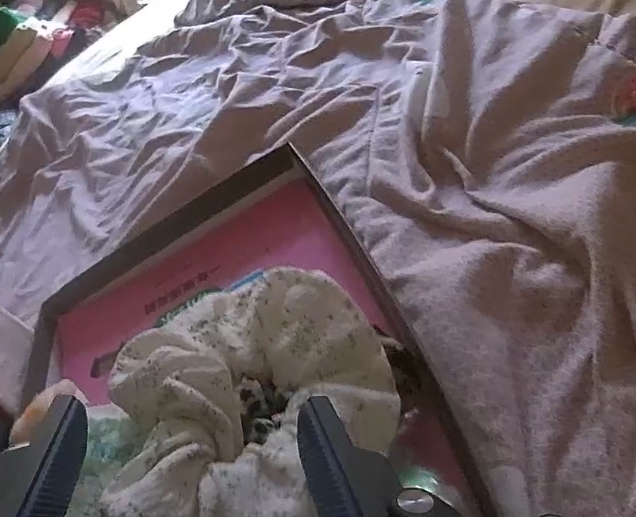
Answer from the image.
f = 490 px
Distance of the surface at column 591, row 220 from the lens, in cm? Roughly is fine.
Around 18 cm.
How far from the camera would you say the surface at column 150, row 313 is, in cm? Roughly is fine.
30 cm.
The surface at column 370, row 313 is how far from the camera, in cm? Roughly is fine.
I'd say 23 cm.
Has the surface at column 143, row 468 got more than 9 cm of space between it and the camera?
Yes.
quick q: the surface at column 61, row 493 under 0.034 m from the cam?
No.
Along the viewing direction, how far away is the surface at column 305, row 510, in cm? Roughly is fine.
Close to 11 cm.
